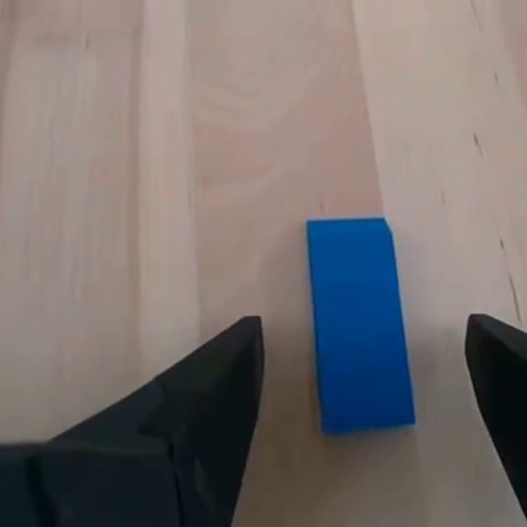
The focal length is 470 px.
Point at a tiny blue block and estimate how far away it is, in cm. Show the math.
Position in the image: (357, 322)
Endpoints: (350, 218), (368, 429)
Size in pixels = √((368 − 350)² + (429 − 218)²) = 212 px
Real size ≈ 5.1 cm
Depth = focal length × real size ÷ size in pixels = 470 × 5.1 ÷ 212 = 11.3 cm
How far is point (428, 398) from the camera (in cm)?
12.2
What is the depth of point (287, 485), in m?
0.11
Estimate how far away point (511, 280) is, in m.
0.13
